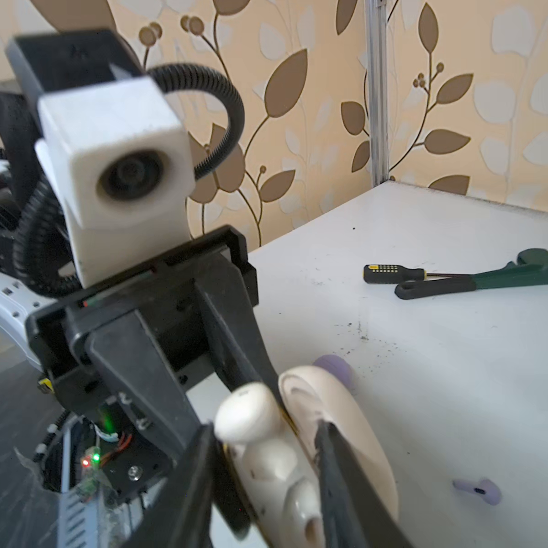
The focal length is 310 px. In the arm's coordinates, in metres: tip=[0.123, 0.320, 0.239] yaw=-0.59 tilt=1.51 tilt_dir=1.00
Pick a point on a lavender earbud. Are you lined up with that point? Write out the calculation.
Lavender earbud: pixel (477, 490)
Going straight down, the gripper lands at: (263, 441)
Offset right in the image ~ 0.133 m
Offset up in the image ~ 0.075 m (measured parallel to the ground, though from here the point appears below the landing spot)
Image right, in the arm's axes = (cos(yaw), sin(yaw)) = (cos(-0.59), sin(-0.59)) = (0.831, -0.556)
Image up, in the arm's axes = (-sin(yaw), cos(yaw)) = (0.556, 0.831)
Move = offset right * image right + offset up * image up = 0.133 * (0.831, -0.556) + 0.075 * (0.556, 0.831) = (0.152, -0.012) m
Target = tip + move = (0.123, 0.320) + (0.152, -0.012) = (0.275, 0.308) m
Length of the move = sqrt(0.152**2 + (-0.012)**2) = 0.152 m
Lined up (within 0.02 m)? 0.152 >= 0.02, so no
